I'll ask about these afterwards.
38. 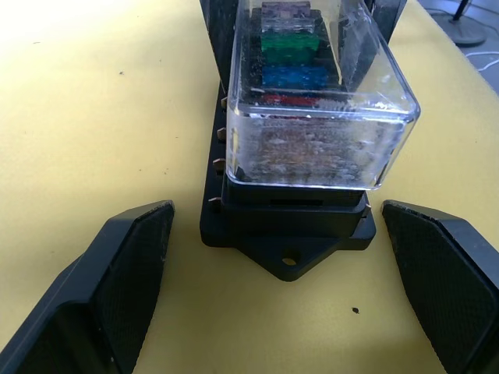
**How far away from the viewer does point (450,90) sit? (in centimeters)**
14.4

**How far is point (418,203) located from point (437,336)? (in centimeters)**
4.6

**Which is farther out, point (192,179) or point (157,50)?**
point (157,50)

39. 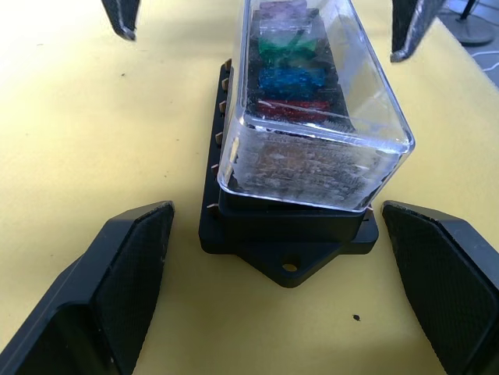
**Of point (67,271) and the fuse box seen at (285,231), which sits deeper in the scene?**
fuse box seen at (285,231)

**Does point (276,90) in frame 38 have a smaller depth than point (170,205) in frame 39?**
Yep.

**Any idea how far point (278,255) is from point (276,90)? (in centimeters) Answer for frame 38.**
4.5

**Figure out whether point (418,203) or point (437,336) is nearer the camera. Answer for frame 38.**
point (437,336)

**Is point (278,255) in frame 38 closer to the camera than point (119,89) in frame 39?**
Yep.

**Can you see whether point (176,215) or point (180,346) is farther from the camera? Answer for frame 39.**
point (176,215)

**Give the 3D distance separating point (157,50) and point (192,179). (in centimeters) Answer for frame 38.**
9.4

